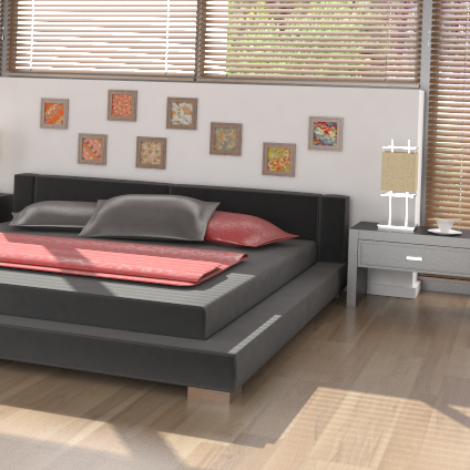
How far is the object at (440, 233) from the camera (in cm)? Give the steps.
Opposite edges: (427, 231), (462, 233)
Real span ~ 18.8 cm
Span in pixels = sqrt((462 - 427)**2 + (233 - 231)**2) = 35 px
Focal length ~ 980 px
Depth = focal length * real span / span in pixels = 980 * 18.8 / 35 = 526.4 cm
